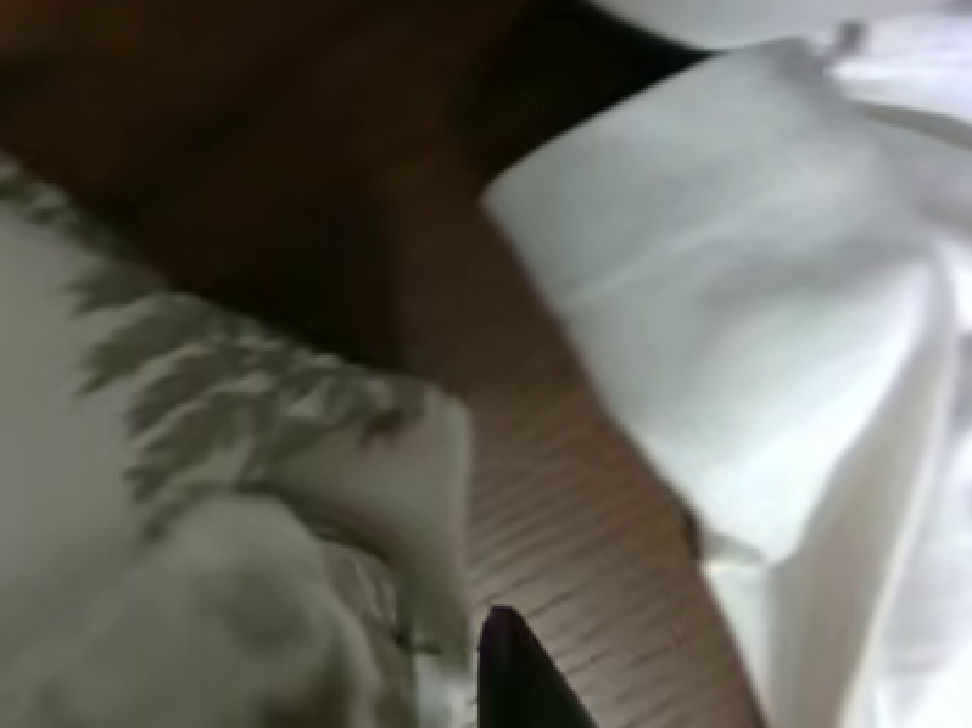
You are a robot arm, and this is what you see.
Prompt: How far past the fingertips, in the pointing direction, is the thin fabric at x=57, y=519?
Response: 0.030 meters

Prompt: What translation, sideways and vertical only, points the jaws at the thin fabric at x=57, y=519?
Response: 0.057 meters to the left, 0.001 meters up

